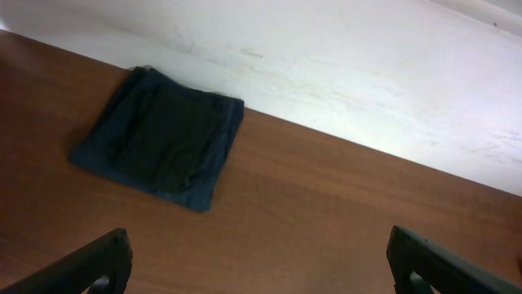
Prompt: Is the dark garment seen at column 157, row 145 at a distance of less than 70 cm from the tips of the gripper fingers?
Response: Yep.

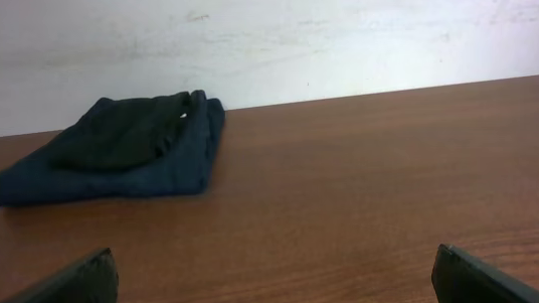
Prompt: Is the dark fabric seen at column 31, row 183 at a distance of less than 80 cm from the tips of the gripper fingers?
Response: Yep.

